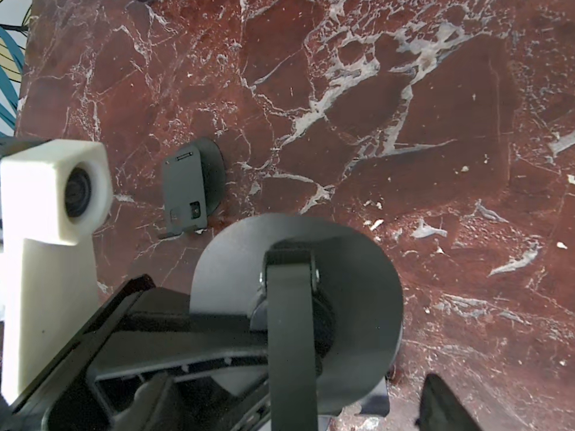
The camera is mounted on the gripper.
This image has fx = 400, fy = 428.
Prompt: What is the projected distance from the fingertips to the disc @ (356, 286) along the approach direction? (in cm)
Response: about 5.2 centimeters

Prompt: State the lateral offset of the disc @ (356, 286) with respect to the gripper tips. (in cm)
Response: 2.2 centimeters to the right

